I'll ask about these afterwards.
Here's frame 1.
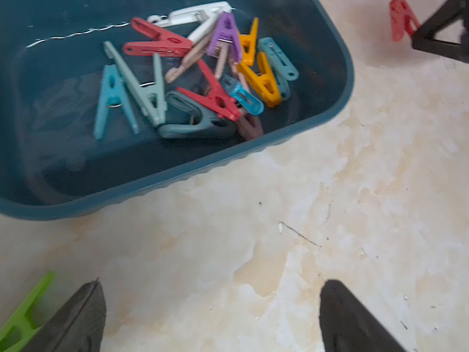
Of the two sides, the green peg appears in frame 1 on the left.
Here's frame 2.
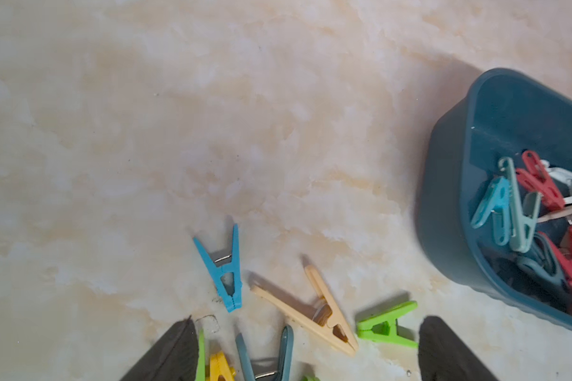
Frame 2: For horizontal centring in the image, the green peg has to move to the left.
